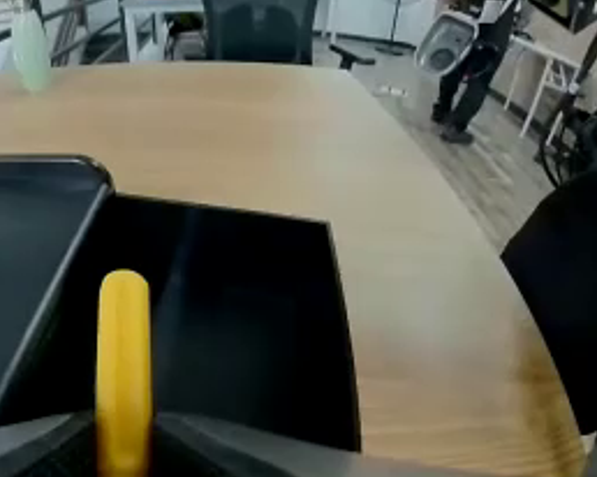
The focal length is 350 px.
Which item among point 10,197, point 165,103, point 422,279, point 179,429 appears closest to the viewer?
point 179,429

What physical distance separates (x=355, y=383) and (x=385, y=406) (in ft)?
0.27

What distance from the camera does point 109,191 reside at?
150 millimetres

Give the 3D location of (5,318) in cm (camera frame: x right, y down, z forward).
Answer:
(-9.5, 2.8, 8.7)

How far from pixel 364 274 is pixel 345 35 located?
5038 mm

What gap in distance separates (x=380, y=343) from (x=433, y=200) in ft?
0.60

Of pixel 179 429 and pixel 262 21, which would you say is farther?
pixel 262 21

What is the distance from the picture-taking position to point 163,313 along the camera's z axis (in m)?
0.18

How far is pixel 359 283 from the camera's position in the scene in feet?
0.80

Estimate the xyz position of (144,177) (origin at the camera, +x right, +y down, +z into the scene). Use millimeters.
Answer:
(-129, -56, 283)

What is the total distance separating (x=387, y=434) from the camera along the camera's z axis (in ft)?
0.56

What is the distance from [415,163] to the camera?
403mm

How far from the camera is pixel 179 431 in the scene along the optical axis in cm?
9.4

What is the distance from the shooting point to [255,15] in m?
1.37

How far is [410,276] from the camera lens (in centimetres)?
26.3

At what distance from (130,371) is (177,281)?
0.283 feet

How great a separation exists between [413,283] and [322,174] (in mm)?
134

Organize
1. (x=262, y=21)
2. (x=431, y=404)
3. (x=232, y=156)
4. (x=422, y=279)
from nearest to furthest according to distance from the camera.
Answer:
(x=431, y=404) → (x=422, y=279) → (x=232, y=156) → (x=262, y=21)

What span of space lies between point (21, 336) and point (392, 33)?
5.39 metres

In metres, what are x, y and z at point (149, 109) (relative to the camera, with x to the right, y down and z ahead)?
(-0.173, -0.165, 0.398)

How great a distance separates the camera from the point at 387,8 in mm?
4380

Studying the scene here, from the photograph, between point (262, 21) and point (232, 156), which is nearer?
point (232, 156)

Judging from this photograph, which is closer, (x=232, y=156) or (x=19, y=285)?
(x=19, y=285)
